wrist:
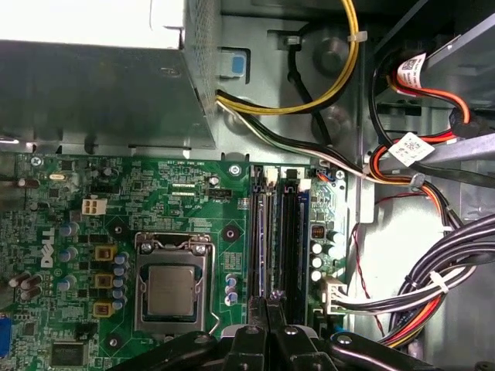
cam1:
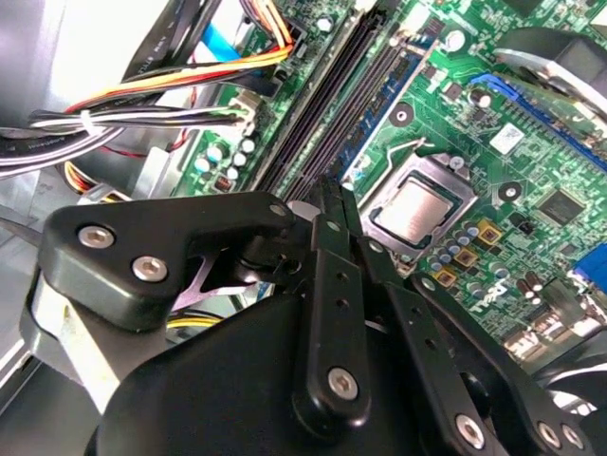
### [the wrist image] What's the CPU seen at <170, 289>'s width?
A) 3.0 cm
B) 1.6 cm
A) 3.0 cm

